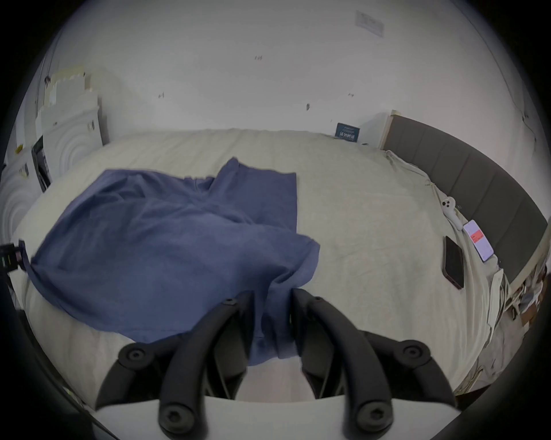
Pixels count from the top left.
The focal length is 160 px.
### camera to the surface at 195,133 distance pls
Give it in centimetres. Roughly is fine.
70 cm

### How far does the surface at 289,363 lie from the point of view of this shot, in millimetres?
119 mm

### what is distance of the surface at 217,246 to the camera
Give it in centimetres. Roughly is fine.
18 cm

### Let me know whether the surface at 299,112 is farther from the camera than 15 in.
yes

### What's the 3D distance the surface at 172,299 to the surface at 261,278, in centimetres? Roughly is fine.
10 cm

